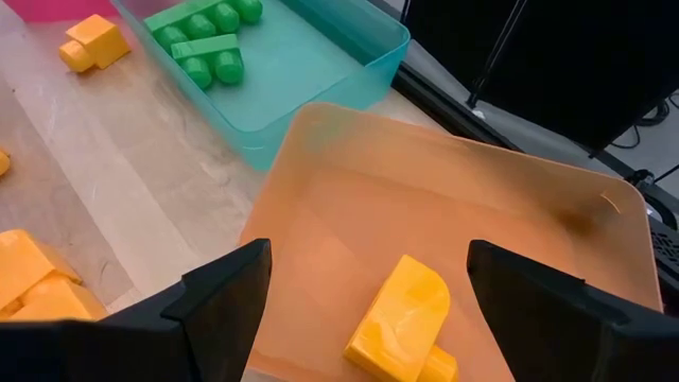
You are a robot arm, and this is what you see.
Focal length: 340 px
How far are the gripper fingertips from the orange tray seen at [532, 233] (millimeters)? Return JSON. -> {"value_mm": 234}
